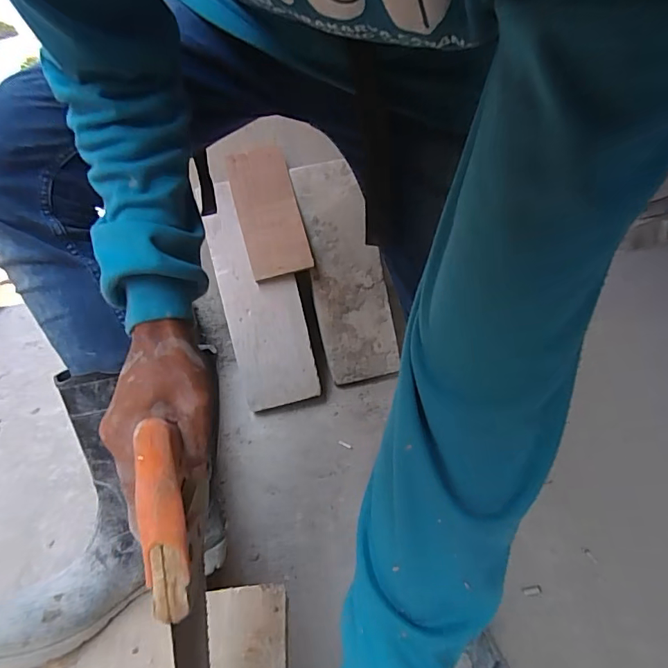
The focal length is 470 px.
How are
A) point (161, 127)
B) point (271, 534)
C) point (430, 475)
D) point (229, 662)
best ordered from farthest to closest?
point (271, 534) > point (229, 662) > point (161, 127) > point (430, 475)

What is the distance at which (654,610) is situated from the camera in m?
0.731

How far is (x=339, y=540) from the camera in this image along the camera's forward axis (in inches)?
35.19

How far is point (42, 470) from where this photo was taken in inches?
28.38

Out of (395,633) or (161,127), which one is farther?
(161,127)

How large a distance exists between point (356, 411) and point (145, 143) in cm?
97.5

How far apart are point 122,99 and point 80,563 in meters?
0.437

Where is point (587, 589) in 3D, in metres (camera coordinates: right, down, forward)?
(0.405, 0.407, 0.750)

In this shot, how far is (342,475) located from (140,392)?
0.777m

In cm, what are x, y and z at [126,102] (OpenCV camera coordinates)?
(-14.6, -16.3, 33.1)

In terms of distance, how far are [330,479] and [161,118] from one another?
83.2cm

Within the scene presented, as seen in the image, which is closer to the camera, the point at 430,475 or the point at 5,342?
the point at 430,475

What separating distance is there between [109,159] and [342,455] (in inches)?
34.21

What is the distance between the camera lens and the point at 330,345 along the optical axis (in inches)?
50.26

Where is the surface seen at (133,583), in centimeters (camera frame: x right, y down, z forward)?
(-20.2, 25.2, 47.4)

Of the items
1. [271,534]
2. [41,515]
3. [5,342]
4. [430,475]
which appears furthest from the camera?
[5,342]

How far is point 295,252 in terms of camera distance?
117.3 centimetres

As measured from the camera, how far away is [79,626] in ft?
1.428

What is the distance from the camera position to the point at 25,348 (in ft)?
3.705

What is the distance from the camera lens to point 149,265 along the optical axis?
32.4 centimetres

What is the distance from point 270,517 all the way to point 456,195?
0.850m

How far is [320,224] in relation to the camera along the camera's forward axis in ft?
4.056

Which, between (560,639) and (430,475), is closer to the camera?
(430,475)
